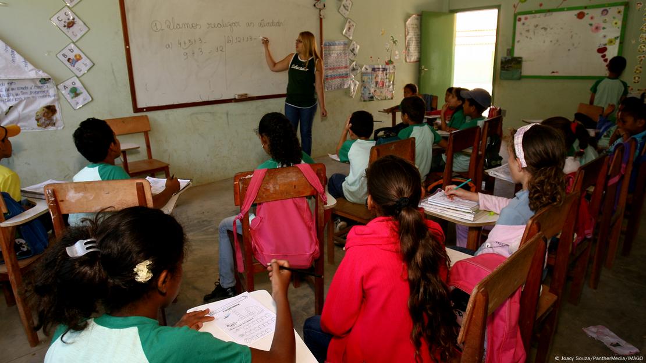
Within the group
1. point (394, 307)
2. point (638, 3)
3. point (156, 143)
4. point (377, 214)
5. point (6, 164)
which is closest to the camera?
point (394, 307)

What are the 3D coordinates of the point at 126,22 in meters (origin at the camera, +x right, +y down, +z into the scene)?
(-1.78, -1.44, 3.77)

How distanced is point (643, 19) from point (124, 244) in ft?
21.0

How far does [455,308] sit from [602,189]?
1.35m

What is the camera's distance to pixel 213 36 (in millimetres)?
4320

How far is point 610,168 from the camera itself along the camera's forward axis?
6.98 feet

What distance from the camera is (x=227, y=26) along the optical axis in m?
4.41

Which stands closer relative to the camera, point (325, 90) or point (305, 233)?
point (305, 233)

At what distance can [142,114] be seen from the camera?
402 cm

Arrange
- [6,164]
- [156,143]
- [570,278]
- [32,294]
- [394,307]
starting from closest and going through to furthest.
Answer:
[32,294] → [394,307] → [570,278] → [6,164] → [156,143]

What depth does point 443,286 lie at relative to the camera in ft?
3.61

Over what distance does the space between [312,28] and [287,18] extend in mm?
415

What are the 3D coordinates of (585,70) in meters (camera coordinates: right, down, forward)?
(3.53, -1.50, 5.59)

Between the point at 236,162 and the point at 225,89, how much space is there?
846 millimetres

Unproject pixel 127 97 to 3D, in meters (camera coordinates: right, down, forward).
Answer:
(-1.84, -0.79, 3.91)

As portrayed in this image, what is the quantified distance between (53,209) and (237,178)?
0.75 meters

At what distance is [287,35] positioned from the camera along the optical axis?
491 cm

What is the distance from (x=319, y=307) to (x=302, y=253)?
0.32m

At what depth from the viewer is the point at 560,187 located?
4.89 ft

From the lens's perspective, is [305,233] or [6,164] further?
[6,164]

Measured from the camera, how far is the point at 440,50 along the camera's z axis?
6.56 metres

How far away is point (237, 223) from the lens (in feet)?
7.11
